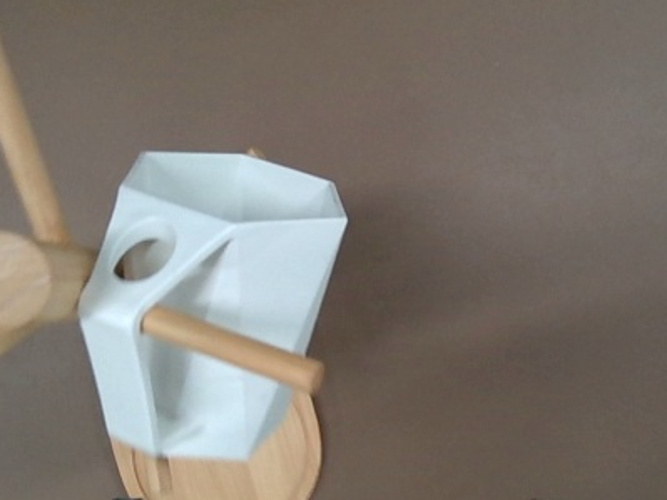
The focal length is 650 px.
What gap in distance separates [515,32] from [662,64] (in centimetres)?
12.0

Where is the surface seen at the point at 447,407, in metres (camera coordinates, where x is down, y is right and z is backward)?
(0.116, 0.084, -0.467)

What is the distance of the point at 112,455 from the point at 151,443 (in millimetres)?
264

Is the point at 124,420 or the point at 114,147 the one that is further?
the point at 114,147

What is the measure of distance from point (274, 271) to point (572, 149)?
0.35 m

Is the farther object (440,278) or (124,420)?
(440,278)

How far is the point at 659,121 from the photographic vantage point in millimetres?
491

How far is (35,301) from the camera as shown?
171mm

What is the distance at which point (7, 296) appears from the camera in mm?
171

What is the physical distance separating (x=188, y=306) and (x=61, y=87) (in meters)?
0.32

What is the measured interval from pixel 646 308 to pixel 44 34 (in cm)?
47.6

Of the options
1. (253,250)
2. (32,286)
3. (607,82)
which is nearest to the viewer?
(32,286)

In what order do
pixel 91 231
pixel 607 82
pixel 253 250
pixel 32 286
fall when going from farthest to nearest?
pixel 607 82
pixel 91 231
pixel 253 250
pixel 32 286

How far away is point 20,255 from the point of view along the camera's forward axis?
0.566ft

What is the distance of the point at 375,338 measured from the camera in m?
0.47

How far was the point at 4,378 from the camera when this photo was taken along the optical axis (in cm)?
44.6

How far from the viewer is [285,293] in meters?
0.21

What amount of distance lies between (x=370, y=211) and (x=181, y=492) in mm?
236

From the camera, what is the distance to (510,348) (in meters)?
0.47

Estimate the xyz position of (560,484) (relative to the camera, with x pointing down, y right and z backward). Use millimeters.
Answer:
(178, 173, -470)

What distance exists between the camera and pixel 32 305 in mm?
171

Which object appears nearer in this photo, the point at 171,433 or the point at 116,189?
the point at 171,433

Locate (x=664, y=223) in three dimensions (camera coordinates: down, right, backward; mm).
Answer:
(-21, 257, -487)
